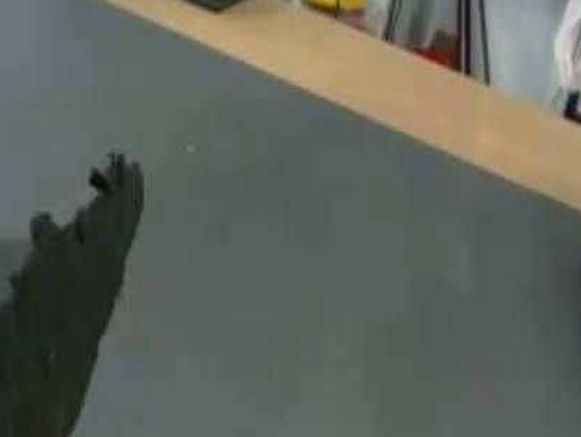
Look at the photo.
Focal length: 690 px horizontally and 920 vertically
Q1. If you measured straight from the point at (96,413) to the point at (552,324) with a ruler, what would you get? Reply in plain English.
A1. The real-world distance between the point at (96,413) and the point at (552,324) is approximately 294mm.

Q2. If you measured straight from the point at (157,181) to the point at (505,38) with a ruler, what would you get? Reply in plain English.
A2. The real-world distance between the point at (157,181) and the point at (505,38) is approximately 2781mm.

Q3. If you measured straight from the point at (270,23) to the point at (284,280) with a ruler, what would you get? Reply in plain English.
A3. The real-world distance between the point at (270,23) and the point at (284,280) is approximately 403mm.

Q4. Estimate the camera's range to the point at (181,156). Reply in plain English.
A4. From where the picture was taken, the point at (181,156) is about 489mm away.

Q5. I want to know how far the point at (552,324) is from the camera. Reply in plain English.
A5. In this image, the depth of the point at (552,324) is roughly 450mm.

